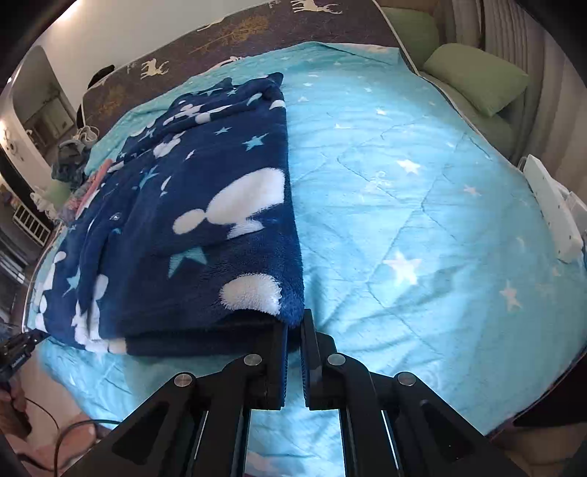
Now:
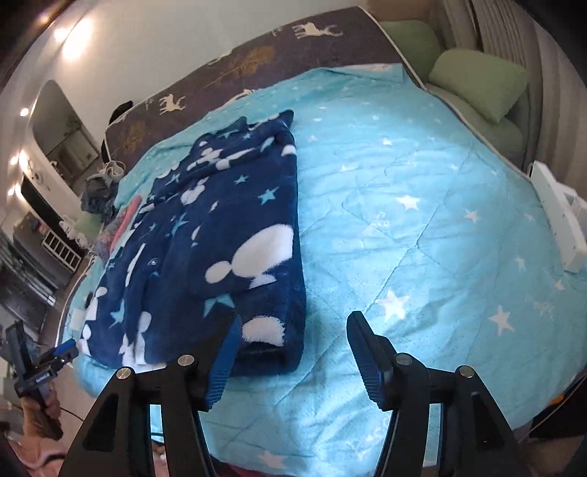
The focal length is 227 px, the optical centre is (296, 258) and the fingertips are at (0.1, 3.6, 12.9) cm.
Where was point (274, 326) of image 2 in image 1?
[266, 286]
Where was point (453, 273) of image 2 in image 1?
[461, 242]
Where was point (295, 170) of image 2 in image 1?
[285, 122]
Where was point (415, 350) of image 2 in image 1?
[431, 322]
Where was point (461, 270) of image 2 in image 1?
[469, 240]
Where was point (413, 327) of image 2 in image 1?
[427, 294]
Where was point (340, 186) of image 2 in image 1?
[334, 142]
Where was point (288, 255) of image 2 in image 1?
[278, 200]
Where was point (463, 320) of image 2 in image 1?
[476, 292]
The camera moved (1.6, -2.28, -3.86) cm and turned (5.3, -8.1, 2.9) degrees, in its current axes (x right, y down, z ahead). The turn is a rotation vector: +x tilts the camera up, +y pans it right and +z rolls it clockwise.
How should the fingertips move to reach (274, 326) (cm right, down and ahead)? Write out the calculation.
Same point in image 1: (266, 286)
Lens distortion: small
Without the rotation = (266, 286) rotated by (-5.3, 8.1, -2.9) degrees = (300, 308)
Parallax in x = 300 - 274 = 26 px
Pixels from centre = 300 - 296 = 4 px
Depth = (focal length * move right - pixels from centre * move ahead) / parallax = (227 * 1.6 - 4 * (-3.86)) / 26 = (363.2 - (-15.44)) / 26 = 378.64 / 26 = 14.6 cm
Right of the camera ≈ -1.4 cm
Down from the camera ≈ 4.5 cm
Offset = (right, down, depth) - fingertips = (-1.4, 4.5, 14.6) - (0.1, 3.6, 12.9) = (-1.5, 0.9, 1.7) cm
Would closing now pinch that exact spot? maybe
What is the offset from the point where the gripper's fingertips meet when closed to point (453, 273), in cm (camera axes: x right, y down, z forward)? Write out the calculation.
Same point in image 1: (461, 242)
Lens distortion: too large to triangulate
Depth ≈ 17.8 cm
Right of the camera ≈ 14.9 cm
Down from the camera ≈ 1.4 cm
Offset = (right, down, depth) - fingertips = (14.9, 1.4, 17.8) - (0.1, 3.6, 12.9) = (14.8, -2.2, 4.9) cm
Would closing now pinch that exact spot? no
